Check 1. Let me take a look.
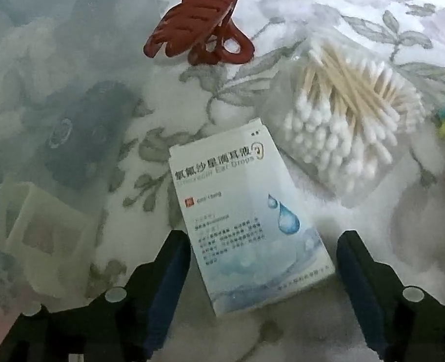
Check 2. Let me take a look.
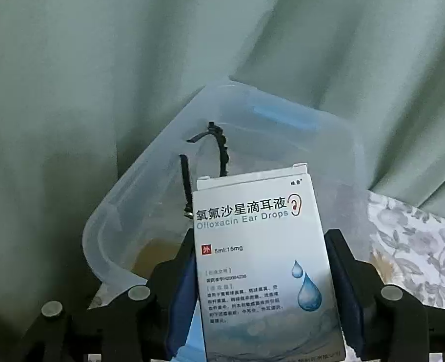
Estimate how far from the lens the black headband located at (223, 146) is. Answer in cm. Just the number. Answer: 44.8
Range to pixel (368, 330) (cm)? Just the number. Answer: 6.5
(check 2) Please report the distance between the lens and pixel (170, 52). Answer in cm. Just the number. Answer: 37.9
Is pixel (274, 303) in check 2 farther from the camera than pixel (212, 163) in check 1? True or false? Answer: false
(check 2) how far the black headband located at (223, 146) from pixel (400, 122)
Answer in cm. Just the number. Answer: 29.2
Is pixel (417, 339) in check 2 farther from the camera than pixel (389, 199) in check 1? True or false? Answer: false
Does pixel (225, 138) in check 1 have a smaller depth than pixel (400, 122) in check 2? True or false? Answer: true
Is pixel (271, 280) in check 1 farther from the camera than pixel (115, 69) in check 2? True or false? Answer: false
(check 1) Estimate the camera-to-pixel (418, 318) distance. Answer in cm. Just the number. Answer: 6.0
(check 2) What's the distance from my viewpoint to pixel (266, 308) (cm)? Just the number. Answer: 9.2
